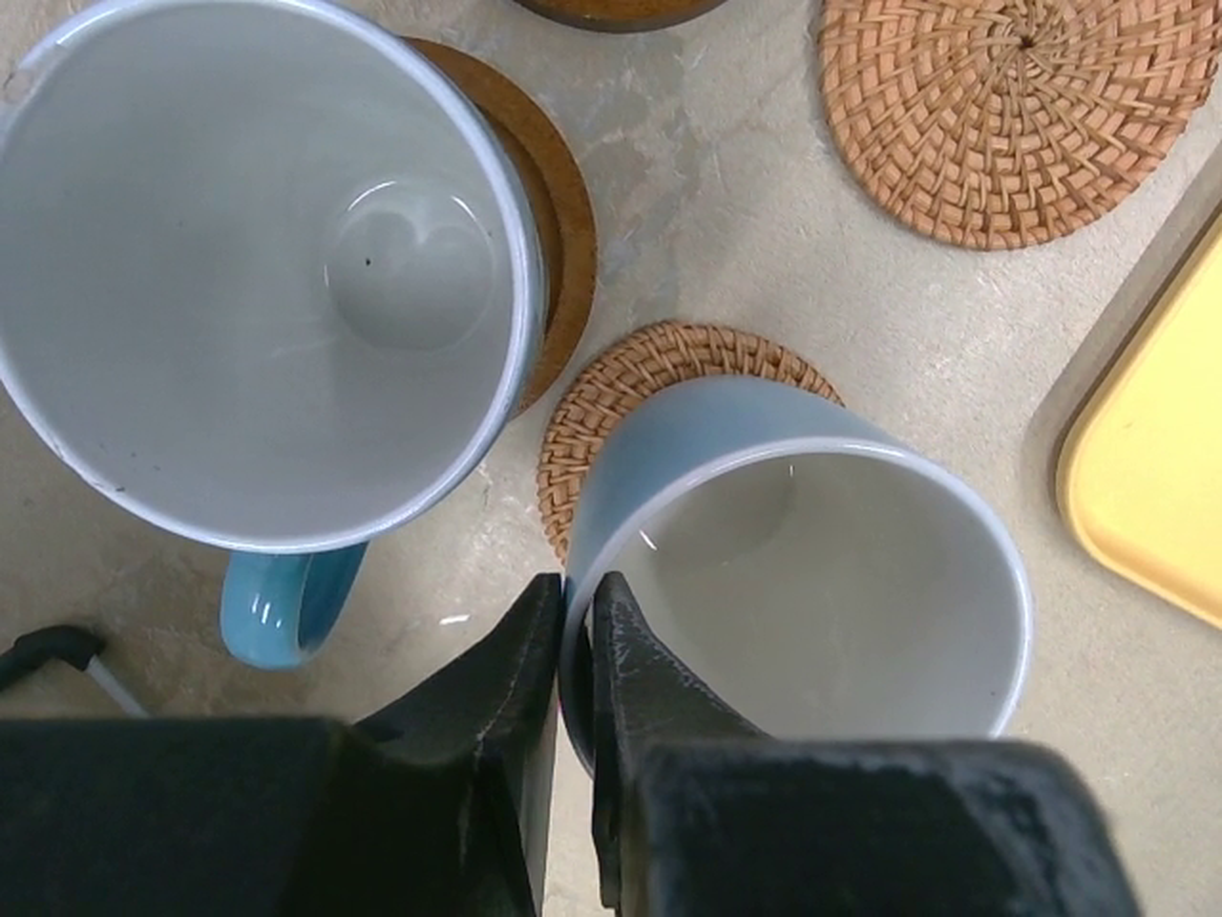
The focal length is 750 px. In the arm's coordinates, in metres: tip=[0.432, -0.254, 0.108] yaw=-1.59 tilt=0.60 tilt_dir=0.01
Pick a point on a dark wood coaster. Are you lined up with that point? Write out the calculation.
Dark wood coaster: at (564, 239)
Going straight down, the gripper lands at: (596, 485)
Offset right in the picture ≈ -0.008 m
Offset up in the picture ≈ 0.072 m
Picture right, in the arm's axes = (cos(yaw), sin(yaw)) = (cos(-1.59), sin(-1.59)) = (-0.019, -1.000)
Picture up, in the arm's axes = (-sin(yaw), cos(yaw)) = (1.000, -0.019)
Move = offset right · picture right + offset up · picture up = -0.008 · (-0.019, -1.000) + 0.072 · (1.000, -0.019) = (0.072, 0.007) m
Target = tip + move = (0.432, -0.254) + (0.072, 0.007) = (0.504, -0.247) m
Distance to move = √(0.072² + 0.007²) = 0.072 m
Lined up (within 0.02 m)? 0.072 ≥ 0.02, so no
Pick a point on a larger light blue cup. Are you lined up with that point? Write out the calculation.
Larger light blue cup: at (268, 268)
Going straight down, the gripper lands at: (596, 485)
Offset right in the picture ≈ -0.073 m
Offset up in the picture ≈ 0.063 m
Picture right, in the arm's axes = (cos(yaw), sin(yaw)) = (cos(-1.59), sin(-1.59)) = (-0.019, -1.000)
Picture up, in the arm's axes = (-sin(yaw), cos(yaw)) = (1.000, -0.019)
Move = offset right · picture right + offset up · picture up = -0.073 · (-0.019, -1.000) + 0.063 · (1.000, -0.019) = (0.064, 0.072) m
Target = tip + move = (0.432, -0.254) + (0.064, 0.072) = (0.496, -0.182) m
Distance to move = √(0.064² + 0.072²) = 0.096 m
Lined up (within 0.02 m)? 0.096 ≥ 0.02, so no
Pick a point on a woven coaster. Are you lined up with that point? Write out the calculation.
Woven coaster: at (631, 373)
Going straight down, the gripper lands at: (596, 485)
Offset right in the picture ≈ 0.010 m
Offset up in the picture ≈ 0.034 m
Picture right, in the arm's axes = (cos(yaw), sin(yaw)) = (cos(-1.59), sin(-1.59)) = (-0.019, -1.000)
Picture up, in the arm's axes = (-sin(yaw), cos(yaw)) = (1.000, -0.019)
Move = offset right · picture right + offset up · picture up = 0.010 · (-0.019, -1.000) + 0.034 · (1.000, -0.019) = (0.034, -0.011) m
Target = tip + move = (0.432, -0.254) + (0.034, -0.011) = (0.466, -0.265) m
Distance to move = √(0.034² + (-0.011)²) = 0.036 m
Lined up (within 0.02 m)? 0.036 ≥ 0.02, so no
